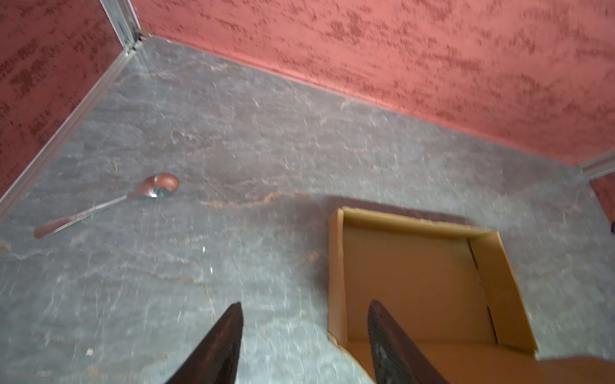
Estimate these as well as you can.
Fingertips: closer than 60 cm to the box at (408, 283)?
yes

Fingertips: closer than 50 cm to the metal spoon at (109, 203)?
yes

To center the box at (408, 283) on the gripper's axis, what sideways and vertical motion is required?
right: 16.9 cm / down: 19.1 cm

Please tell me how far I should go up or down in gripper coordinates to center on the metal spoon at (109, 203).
down: 6.1 cm

